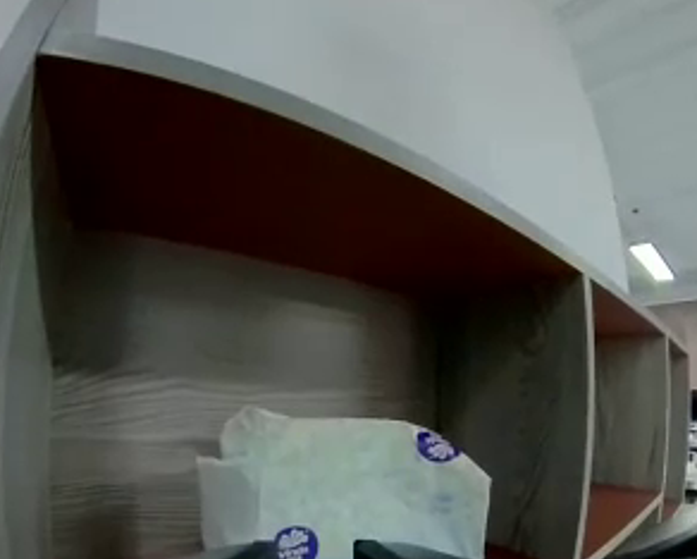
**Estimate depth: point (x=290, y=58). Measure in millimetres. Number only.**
302

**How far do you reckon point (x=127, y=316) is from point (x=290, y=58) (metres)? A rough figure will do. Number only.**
0.25

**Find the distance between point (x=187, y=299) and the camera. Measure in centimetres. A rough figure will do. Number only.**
21

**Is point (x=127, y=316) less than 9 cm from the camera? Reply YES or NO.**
NO.

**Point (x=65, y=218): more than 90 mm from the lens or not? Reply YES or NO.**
YES.

